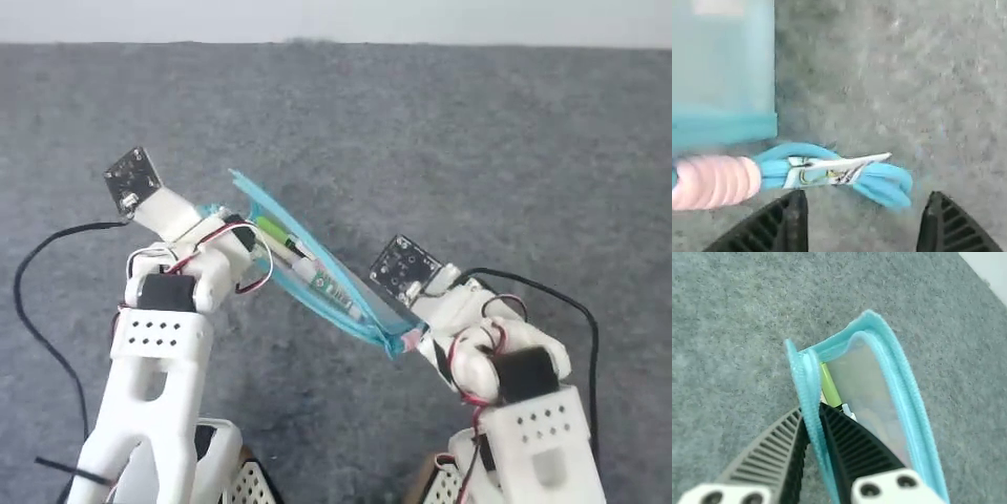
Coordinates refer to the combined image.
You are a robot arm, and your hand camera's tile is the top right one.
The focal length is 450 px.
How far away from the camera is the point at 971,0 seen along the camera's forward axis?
234 mm

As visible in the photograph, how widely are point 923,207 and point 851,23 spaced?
0.315 feet

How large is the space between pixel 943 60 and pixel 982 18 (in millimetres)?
33

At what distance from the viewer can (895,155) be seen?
8.60 inches

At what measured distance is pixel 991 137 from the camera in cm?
23.5

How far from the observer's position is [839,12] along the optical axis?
0.211 m

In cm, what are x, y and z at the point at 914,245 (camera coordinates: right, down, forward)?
(3.7, 5.9, 22.0)

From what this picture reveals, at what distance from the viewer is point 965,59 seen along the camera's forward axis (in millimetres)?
232

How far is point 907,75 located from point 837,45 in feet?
0.125

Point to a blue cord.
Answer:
(887, 185)

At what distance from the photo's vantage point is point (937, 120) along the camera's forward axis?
226 millimetres

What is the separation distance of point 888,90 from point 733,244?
131mm

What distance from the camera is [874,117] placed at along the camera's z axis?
0.215 metres

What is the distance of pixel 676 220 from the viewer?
18.8cm

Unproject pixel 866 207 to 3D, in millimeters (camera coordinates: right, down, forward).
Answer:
(13, 39, 213)

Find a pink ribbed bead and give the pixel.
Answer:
(712, 182)
